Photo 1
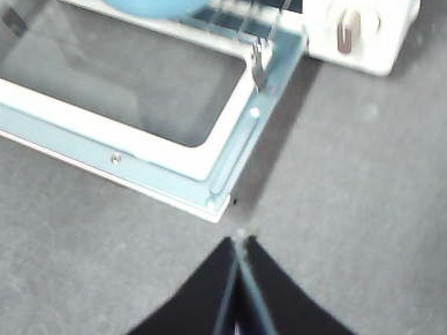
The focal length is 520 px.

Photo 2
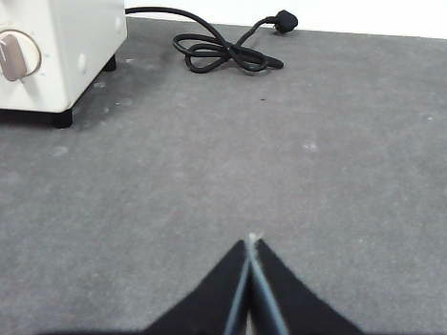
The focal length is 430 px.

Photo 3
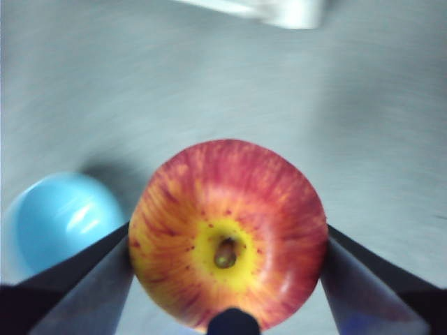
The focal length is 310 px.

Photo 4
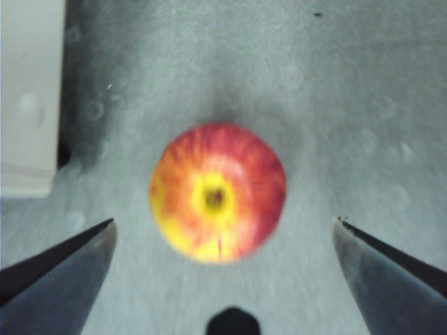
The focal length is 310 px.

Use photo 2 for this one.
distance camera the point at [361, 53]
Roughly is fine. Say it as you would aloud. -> Sixty-five centimetres.
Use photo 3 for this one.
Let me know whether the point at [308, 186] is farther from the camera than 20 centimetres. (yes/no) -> No.
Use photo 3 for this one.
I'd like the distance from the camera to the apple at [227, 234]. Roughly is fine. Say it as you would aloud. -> Ten centimetres.
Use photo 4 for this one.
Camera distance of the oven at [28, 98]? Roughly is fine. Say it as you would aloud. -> Eighteen centimetres.
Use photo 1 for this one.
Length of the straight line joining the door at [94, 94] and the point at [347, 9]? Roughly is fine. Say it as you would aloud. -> Twenty-three centimetres.
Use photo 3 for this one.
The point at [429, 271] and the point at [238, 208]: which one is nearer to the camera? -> The point at [238, 208].
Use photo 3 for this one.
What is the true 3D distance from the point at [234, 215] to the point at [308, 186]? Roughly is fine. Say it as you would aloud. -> Three centimetres.
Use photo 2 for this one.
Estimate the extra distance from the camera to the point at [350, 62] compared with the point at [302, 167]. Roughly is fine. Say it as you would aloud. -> Twenty-three centimetres.
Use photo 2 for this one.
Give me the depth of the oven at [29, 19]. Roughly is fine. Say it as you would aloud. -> Thirty-four centimetres.
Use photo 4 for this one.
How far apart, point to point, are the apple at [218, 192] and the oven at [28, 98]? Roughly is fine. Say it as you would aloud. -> Twelve centimetres.
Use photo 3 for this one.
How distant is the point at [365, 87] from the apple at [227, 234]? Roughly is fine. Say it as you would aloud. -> Twenty-eight centimetres.
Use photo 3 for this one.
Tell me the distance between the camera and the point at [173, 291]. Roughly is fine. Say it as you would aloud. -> Ten centimetres.
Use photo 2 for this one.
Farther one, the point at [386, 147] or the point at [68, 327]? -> The point at [386, 147].
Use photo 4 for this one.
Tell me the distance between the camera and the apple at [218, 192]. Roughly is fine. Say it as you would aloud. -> Sixteen centimetres.
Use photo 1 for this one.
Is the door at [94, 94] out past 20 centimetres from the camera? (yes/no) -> Yes.
